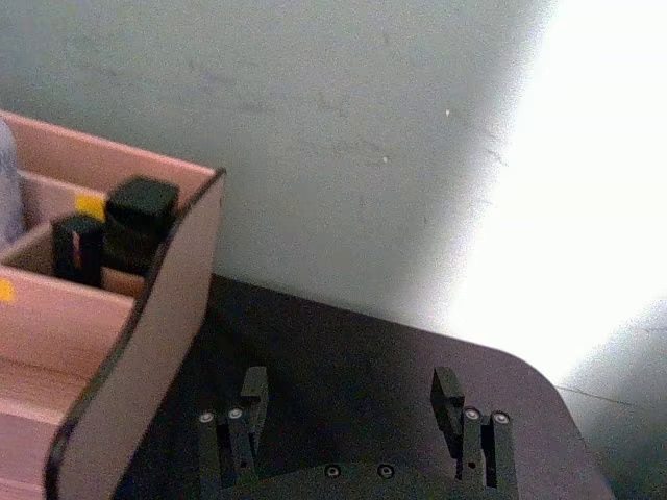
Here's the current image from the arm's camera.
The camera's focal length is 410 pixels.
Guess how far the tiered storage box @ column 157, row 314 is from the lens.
It's roughly 21.6 centimetres from the lens.

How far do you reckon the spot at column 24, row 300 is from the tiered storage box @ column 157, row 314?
Straight line: 6.2 centimetres.

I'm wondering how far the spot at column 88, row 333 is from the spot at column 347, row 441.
About 18.3 centimetres apart.

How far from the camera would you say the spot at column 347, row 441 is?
Estimated at 28.8 centimetres.

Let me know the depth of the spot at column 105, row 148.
It's roughly 27.6 centimetres from the lens.

